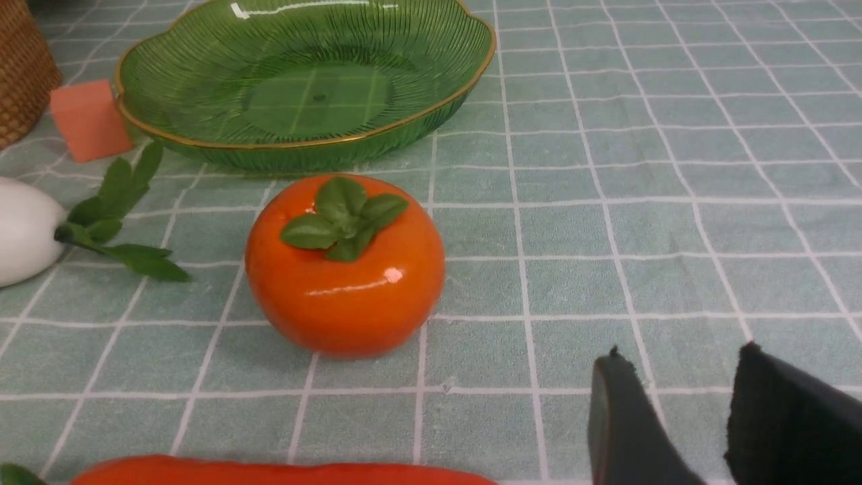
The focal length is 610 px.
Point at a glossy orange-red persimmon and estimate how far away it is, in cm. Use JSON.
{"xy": [343, 283], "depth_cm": 23.8}
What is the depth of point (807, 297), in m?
0.288
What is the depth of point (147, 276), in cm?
32.3
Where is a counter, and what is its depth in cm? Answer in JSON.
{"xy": [640, 201], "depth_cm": 34.4}
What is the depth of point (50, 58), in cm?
47.6
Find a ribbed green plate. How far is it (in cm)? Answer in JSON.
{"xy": [201, 67], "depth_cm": 45.4}
